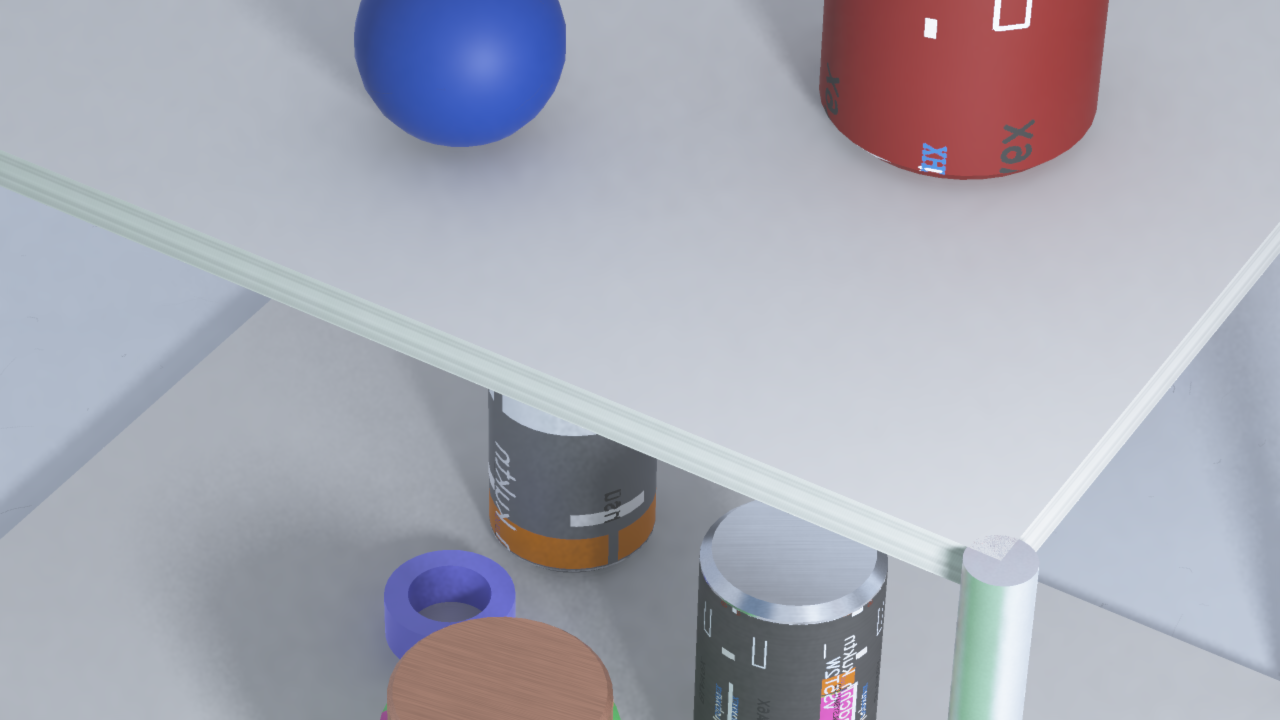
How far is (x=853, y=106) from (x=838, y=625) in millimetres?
211

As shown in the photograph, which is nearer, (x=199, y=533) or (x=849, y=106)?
(x=849, y=106)

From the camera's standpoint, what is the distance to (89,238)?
68.39 inches

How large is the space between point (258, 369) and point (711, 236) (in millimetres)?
465

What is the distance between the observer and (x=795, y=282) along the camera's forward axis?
1.203 metres

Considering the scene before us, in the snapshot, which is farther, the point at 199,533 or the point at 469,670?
the point at 199,533

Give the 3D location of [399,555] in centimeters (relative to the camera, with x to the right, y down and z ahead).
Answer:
(-9.5, 7.7, 155.8)

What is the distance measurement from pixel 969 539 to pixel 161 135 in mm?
308

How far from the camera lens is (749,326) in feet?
3.890

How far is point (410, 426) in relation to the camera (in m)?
1.619

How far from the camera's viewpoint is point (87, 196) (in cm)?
123.7

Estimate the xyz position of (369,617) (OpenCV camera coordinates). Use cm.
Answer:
(-10.5, 10.0, 153.0)

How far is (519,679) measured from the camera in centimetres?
135.6

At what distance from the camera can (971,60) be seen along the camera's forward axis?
1.209m

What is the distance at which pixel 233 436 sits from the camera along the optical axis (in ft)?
5.289

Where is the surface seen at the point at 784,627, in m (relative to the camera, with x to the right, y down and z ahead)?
(0.050, 0.092, 1.361)

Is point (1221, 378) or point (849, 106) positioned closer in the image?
point (849, 106)

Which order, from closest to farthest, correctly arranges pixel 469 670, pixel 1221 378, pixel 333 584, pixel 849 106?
pixel 849 106 → pixel 469 670 → pixel 333 584 → pixel 1221 378

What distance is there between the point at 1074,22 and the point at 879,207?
3.28 inches

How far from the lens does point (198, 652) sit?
1.513 m

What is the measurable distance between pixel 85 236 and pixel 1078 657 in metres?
0.496

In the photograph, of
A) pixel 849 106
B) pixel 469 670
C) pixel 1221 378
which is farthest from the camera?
pixel 1221 378

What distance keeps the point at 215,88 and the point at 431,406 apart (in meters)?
0.373
